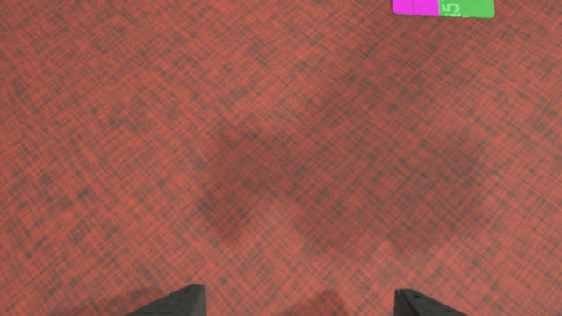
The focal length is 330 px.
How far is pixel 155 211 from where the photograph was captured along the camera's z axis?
0.514 ft

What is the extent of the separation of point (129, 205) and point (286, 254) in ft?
0.256

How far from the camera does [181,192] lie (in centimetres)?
15.9

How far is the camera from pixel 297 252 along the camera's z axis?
5.76 inches

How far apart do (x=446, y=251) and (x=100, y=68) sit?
19.9 cm

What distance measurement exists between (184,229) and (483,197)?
13.6 cm

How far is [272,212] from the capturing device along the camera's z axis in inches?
6.02

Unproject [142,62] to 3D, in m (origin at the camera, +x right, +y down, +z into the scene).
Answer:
(-0.077, -0.053, 0.186)

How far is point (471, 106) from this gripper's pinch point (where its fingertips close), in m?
0.125

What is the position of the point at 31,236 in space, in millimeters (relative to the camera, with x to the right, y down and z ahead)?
(-117, 37, 156)

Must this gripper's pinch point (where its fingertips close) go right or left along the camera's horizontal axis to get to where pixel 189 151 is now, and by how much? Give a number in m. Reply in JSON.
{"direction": "left", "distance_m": 0.052}

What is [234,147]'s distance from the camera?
165 millimetres

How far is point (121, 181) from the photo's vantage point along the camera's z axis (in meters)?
0.163

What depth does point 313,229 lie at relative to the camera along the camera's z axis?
0.489 ft

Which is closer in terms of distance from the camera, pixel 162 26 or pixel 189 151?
pixel 189 151

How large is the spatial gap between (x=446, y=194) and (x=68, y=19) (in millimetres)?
231

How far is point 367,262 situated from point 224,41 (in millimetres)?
137

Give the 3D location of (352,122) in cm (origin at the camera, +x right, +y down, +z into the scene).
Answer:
(3.6, -1.8, 16.5)

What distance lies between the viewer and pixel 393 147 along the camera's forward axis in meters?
0.160

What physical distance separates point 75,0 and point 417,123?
21.3cm

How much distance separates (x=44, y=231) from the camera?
157 mm

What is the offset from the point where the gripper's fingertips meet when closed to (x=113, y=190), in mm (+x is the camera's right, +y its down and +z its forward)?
(-88, -35, 44)

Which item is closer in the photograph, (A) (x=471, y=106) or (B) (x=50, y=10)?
(A) (x=471, y=106)
